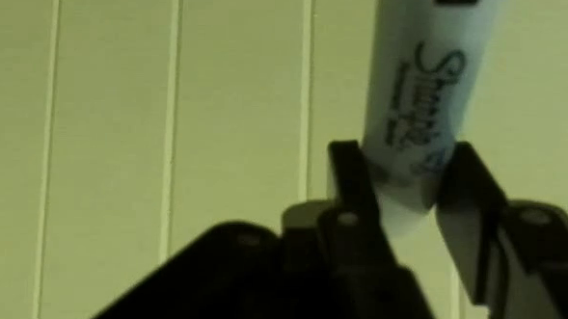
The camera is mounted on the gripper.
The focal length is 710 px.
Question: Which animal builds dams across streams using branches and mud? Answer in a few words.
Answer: The beaver

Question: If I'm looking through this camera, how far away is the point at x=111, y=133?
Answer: About 42.7cm.

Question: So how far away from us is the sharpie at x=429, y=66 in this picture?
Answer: About 12.3cm.

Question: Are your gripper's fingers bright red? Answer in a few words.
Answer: No, they're black.

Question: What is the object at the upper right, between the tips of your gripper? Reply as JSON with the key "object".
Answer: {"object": "Sharpie marker"}

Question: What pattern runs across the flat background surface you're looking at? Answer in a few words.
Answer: Thin, parallel lines

